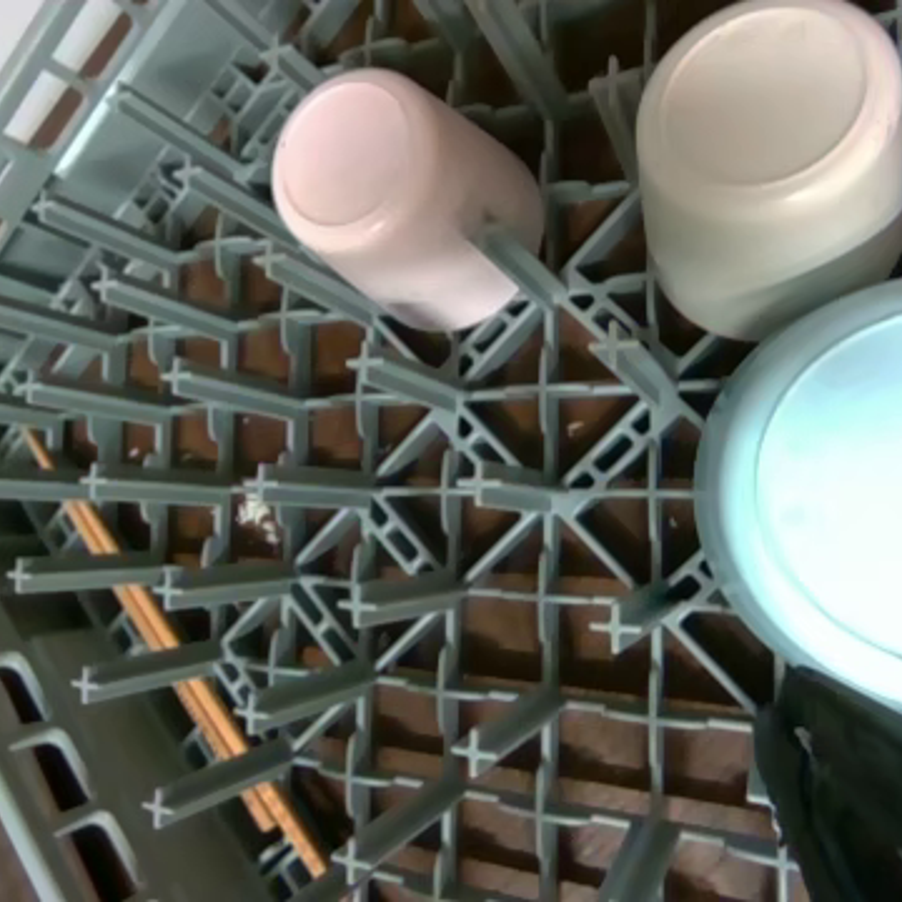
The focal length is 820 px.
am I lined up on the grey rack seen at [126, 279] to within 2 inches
no

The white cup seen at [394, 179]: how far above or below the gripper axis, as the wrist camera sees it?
Shift 1.7 inches up to line up.

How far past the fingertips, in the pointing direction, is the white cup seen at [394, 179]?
6.9 inches more.

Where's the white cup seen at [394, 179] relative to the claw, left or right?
Right, that's it.

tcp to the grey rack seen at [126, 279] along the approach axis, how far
11.4 inches along the approach axis.

